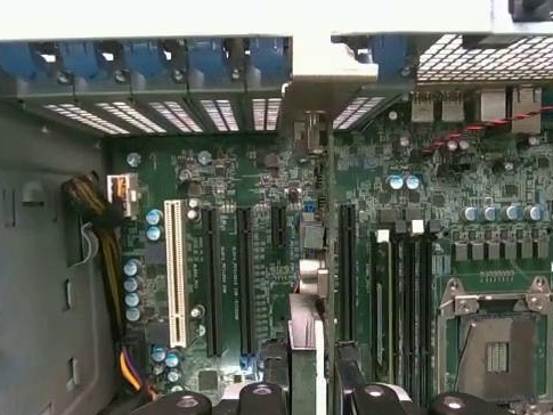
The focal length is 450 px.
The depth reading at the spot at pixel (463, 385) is 11 inches.
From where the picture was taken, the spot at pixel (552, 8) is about 5 inches away.
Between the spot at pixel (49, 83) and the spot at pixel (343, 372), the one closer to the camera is the spot at pixel (343, 372).
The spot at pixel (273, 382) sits 5 inches from the camera.
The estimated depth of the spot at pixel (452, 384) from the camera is 11 inches.
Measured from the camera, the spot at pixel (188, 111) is 8 inches away.
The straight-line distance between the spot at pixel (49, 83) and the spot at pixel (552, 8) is 6 inches.
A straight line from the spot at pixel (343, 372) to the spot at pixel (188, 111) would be 5 inches long.
